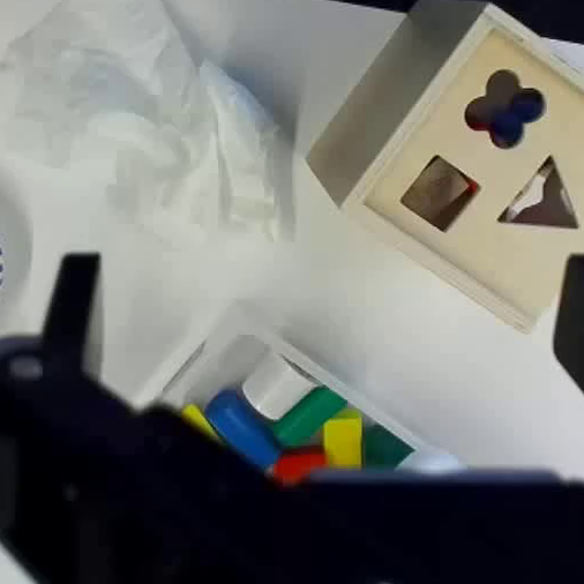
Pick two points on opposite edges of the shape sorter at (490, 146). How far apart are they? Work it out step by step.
Real span ≈ 13.6 cm
Edges: (410, 257), (556, 56)
Span in the image = sqrt((556 - 410)^2 + (257 - 56)^2) = 248 px
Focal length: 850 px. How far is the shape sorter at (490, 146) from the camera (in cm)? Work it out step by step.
Depth = focal length * real span / span in the image = 850 * 13.6 / 248 = 46.6 cm
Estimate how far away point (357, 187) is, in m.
0.476
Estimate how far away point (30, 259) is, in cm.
64.3
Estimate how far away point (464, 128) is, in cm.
47.6
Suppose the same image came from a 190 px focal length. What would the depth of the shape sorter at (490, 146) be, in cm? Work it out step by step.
Depth = focal length * real span / span in the image = 190 * 13.6 / 248 = 10.4 cm
